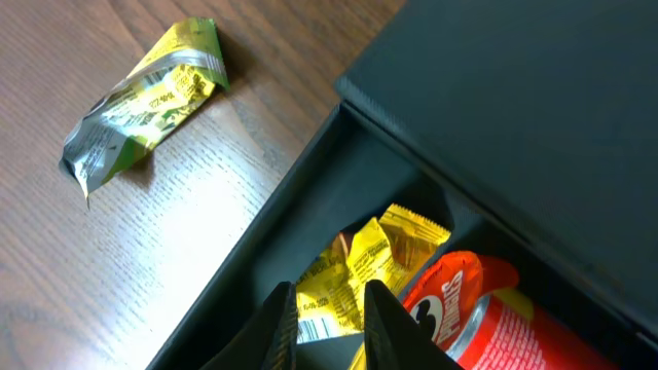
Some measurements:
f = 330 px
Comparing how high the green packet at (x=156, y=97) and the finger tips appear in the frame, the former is higher.
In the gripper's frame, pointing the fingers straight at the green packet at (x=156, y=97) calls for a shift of 8.6 centimetres left and 4.1 centimetres up.
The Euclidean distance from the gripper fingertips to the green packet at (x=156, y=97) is 13.7 centimetres.
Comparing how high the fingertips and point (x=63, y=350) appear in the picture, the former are higher.
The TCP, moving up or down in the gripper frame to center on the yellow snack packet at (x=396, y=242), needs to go 2.1 centimetres down.
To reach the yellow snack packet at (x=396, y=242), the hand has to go right.
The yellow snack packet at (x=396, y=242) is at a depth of 16.0 centimetres.
